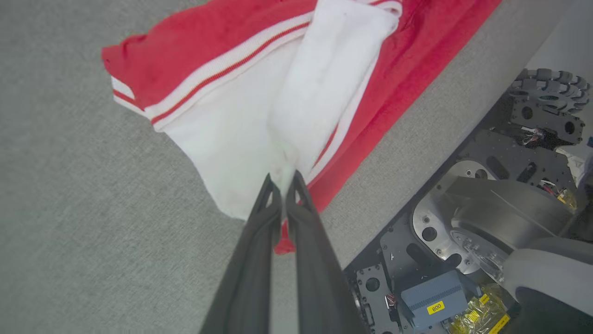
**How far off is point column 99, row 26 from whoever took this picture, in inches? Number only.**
6.4

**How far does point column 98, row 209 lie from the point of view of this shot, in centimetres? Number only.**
16.5

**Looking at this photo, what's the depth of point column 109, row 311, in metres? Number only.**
0.171

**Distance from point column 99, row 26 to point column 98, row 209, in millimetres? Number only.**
139

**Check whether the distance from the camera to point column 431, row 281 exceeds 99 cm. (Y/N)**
N

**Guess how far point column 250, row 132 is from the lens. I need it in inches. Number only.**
6.4

